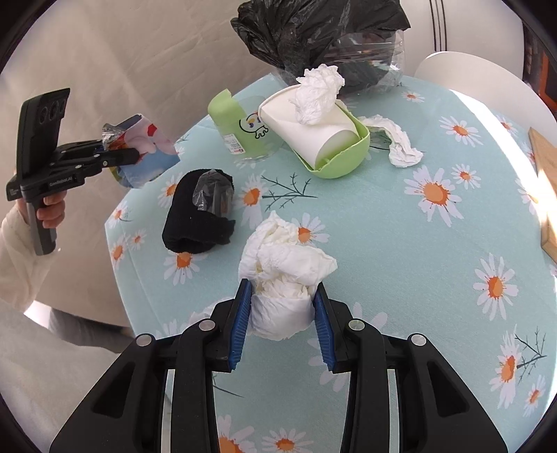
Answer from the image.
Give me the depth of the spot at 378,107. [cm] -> 24.1 centimeters
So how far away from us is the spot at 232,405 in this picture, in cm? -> 12.5 centimeters
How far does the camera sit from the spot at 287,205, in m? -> 0.204 meters
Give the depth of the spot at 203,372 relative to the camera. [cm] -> 5.4 centimeters
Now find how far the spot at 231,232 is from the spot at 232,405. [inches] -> 5.8 inches
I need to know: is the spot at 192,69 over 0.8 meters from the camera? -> Nope
